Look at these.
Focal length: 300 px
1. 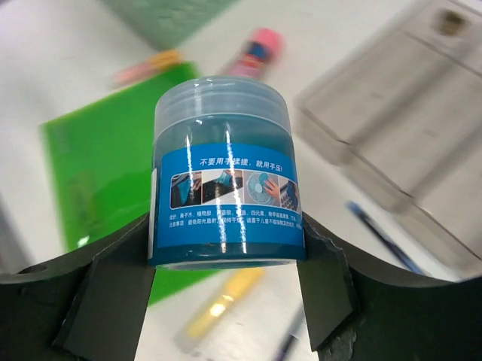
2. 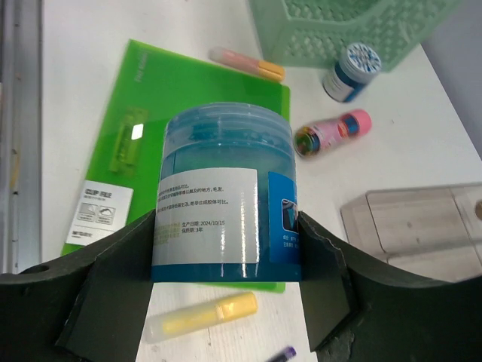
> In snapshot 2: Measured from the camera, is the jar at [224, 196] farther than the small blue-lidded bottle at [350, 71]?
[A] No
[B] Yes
A
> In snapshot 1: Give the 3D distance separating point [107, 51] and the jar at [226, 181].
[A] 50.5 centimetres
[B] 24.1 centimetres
A
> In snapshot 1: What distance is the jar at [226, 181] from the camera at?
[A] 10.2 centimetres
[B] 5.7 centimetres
A
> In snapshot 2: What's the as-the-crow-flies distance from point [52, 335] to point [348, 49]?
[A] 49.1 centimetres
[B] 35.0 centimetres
A
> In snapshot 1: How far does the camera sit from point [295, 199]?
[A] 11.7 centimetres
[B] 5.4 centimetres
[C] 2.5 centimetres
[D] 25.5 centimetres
A
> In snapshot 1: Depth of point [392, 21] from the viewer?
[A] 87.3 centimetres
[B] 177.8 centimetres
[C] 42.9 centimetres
C
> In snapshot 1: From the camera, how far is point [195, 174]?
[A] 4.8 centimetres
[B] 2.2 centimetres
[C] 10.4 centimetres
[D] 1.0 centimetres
C
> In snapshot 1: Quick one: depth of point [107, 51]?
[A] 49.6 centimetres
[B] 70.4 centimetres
A
